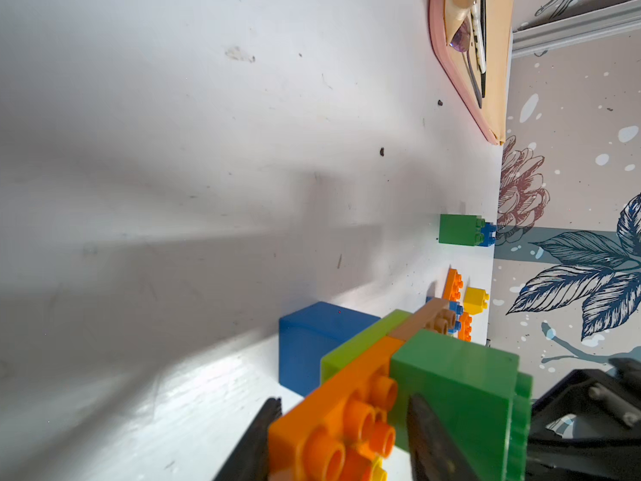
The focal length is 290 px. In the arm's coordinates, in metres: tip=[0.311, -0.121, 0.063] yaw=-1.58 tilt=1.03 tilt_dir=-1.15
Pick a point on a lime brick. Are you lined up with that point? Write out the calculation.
Lime brick: at (355, 346)
Spot straight below the gripper: (342, 408)
Error right in the picture ≈ 0.015 m
Error up in the picture ≈ 0.013 m
Picture right, in the arm's axes = (cos(yaw), sin(yaw)) = (cos(-1.58), sin(-1.58)) = (-0.009, -1.000)
Picture up, in the arm's axes = (-sin(yaw), cos(yaw)) = (1.000, -0.009)
Move = error right · picture right + error up · picture up = 0.015 · (-0.009, -1.000) + 0.013 · (1.000, -0.009) = (0.013, -0.015) m
New position = tip + move = (0.311, -0.121) + (0.013, -0.015) = (0.324, -0.136) m
Length of the move = √(0.013² + (-0.015)²) = 0.01985 m
Lined up (within 0.02 m)? 0.01985 < 0.02, so yes
